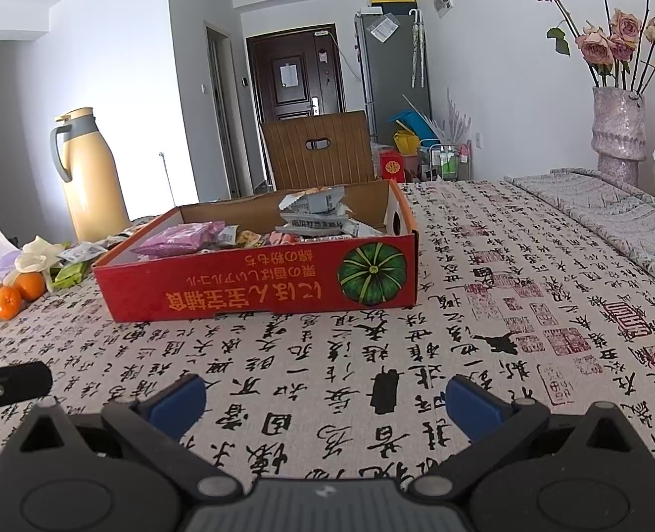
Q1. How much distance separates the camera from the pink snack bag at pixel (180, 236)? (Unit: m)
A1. 0.36

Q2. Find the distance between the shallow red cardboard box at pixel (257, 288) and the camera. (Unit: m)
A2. 0.33

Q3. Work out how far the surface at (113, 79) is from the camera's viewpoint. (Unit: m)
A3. 2.44

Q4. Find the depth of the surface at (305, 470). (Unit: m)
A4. 0.18

